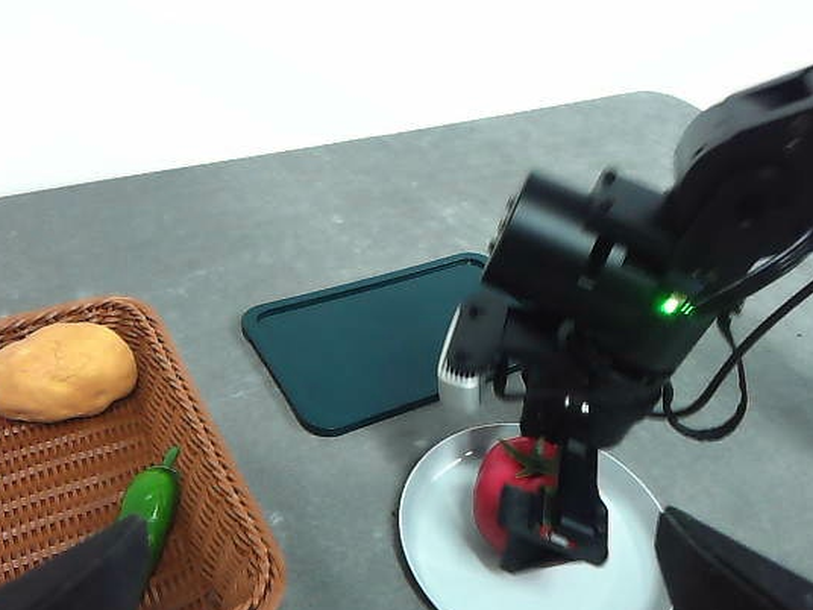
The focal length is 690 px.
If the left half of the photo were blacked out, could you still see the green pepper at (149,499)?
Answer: no
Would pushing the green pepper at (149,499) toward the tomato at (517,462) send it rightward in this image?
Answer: yes
